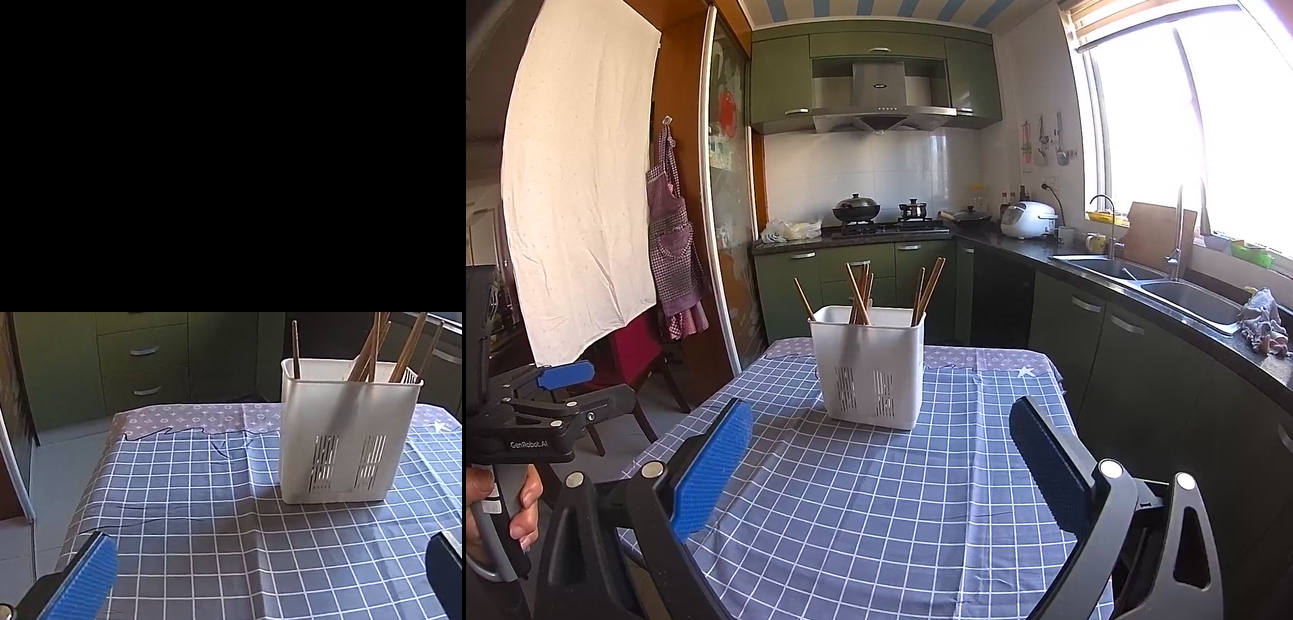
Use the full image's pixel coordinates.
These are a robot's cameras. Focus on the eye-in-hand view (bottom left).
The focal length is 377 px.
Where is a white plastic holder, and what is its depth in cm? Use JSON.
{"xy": [349, 438], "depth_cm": 39.0}
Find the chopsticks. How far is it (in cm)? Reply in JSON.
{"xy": [371, 347], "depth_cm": 33.8}
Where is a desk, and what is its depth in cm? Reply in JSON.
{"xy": [250, 619], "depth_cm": 29.9}
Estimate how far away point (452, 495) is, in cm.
45.8
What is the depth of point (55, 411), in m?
1.70
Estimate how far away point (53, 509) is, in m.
1.35
